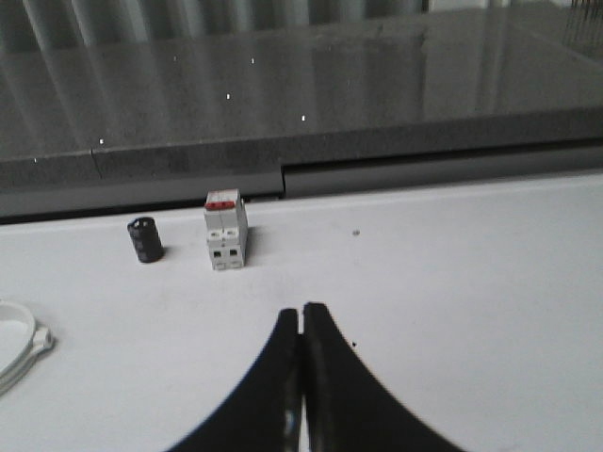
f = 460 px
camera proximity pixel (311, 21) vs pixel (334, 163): Pixel (334, 163).
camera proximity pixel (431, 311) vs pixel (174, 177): Pixel (431, 311).
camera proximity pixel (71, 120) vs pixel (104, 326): Pixel (104, 326).
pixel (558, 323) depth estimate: 16.3 inches.
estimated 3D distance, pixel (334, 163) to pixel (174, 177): 8.3 inches.
